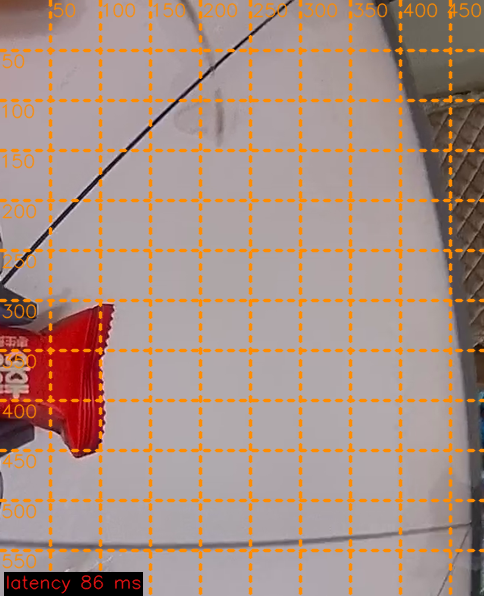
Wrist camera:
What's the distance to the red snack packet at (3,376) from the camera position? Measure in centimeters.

13

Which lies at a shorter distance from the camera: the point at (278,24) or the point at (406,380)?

point at (278,24)

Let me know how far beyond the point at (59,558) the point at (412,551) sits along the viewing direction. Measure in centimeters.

16

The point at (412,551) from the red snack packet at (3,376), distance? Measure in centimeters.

32

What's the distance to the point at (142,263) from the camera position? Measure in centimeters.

22

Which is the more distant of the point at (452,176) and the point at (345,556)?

point at (452,176)

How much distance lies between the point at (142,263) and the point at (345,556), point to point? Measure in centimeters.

20

